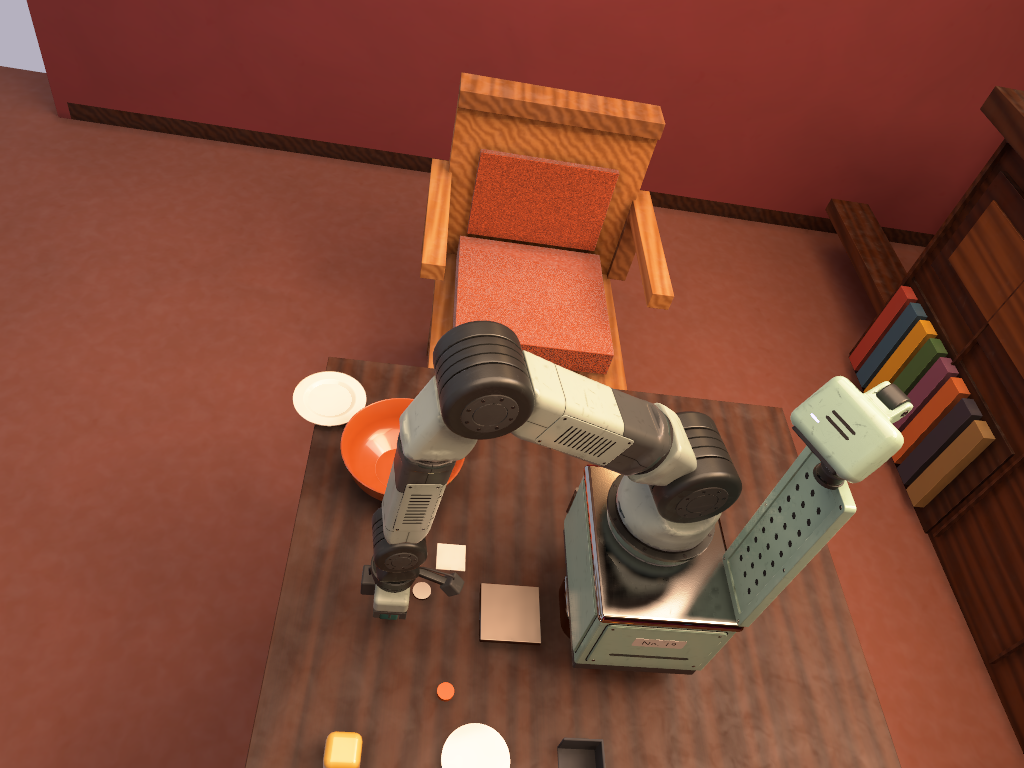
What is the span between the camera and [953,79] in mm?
3176

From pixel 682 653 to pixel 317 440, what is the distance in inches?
29.29

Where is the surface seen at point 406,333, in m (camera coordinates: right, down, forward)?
(-0.381, -0.182, 2.758)

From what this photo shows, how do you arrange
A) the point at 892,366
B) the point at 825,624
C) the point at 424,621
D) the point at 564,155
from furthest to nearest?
the point at 892,366, the point at 564,155, the point at 825,624, the point at 424,621

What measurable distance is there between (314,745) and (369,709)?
0.089 meters

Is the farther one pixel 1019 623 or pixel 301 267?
pixel 301 267

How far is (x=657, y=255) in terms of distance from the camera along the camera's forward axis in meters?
2.103

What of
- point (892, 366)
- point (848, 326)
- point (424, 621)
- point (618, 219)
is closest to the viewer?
point (424, 621)

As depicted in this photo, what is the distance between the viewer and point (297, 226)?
3.047 meters

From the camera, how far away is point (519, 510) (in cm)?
140.4

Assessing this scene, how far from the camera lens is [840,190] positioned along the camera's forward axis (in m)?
3.568

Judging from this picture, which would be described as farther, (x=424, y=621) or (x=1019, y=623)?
(x=1019, y=623)

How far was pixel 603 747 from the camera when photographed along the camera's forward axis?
1.106m

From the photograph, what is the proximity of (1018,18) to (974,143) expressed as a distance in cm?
54.6

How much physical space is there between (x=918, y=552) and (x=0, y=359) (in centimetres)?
298.7

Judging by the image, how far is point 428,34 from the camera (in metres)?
3.007

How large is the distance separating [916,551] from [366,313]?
6.716ft

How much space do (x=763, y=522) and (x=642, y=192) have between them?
1.497 m

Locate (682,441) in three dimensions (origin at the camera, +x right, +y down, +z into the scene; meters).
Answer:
(0.212, 0.072, 0.951)

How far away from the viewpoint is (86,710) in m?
1.758

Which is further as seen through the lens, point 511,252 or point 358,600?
point 511,252

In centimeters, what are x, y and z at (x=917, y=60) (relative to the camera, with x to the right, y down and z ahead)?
(165.2, -131.8, 311.4)

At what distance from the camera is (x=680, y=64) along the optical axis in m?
3.112
